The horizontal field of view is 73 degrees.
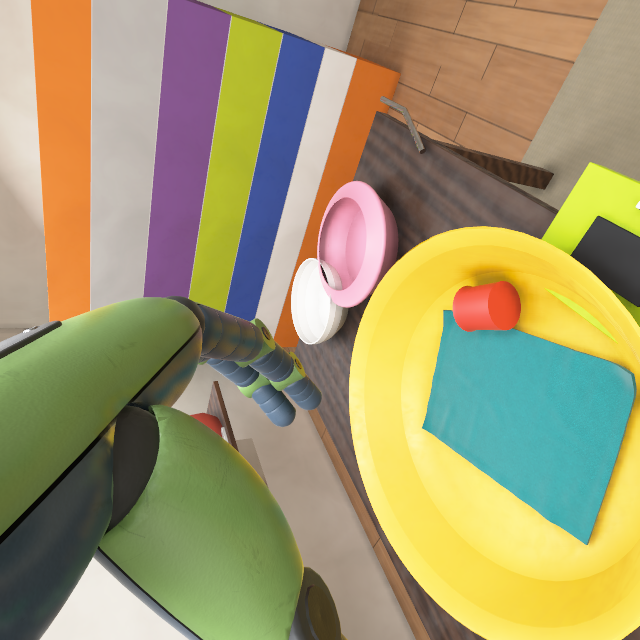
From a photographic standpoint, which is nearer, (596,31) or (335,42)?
(596,31)

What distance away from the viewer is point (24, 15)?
83.41 inches

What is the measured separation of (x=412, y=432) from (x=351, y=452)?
36.9cm

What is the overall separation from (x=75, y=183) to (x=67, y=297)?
25.65 inches

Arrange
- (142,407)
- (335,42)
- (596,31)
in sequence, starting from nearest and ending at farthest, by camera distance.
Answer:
(142,407) < (596,31) < (335,42)

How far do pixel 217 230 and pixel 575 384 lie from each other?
209.0 cm

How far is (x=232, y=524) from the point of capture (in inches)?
3.07

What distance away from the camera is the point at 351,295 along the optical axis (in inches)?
46.32

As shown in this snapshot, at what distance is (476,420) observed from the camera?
0.892 metres

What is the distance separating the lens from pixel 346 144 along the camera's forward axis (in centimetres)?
241.9

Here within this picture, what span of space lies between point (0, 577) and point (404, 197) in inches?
45.54

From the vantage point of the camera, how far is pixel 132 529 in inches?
2.78

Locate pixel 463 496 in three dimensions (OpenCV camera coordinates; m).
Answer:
(0.308, 0.379, 0.929)

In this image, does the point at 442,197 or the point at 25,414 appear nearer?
the point at 25,414

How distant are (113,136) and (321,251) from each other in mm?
1273

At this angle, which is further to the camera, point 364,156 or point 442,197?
point 364,156

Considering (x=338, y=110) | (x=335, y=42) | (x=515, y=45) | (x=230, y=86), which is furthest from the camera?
(x=335, y=42)

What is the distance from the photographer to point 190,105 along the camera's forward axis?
2.005 meters

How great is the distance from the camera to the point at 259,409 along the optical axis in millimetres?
3128

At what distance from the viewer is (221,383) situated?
10.586 feet

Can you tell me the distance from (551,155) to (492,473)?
1.223 metres

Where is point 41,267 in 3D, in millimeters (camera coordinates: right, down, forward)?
(-1860, -351, 2887)

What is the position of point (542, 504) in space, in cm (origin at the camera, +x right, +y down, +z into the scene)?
(39.2, 32.5, 76.1)
